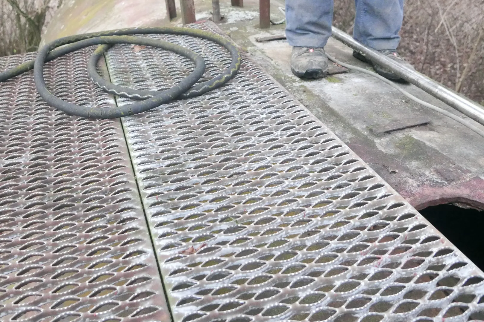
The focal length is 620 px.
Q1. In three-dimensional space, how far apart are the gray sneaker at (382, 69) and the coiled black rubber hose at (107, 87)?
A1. 1.04m

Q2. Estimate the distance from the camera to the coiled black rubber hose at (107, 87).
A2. 2.04m

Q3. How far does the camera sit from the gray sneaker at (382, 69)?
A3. 2.33m

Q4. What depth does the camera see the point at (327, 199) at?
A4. 1.60m

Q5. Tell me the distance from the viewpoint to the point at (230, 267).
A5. 1.49m

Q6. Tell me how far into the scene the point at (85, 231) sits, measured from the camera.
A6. 1.58m

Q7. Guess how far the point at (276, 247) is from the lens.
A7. 1.51m

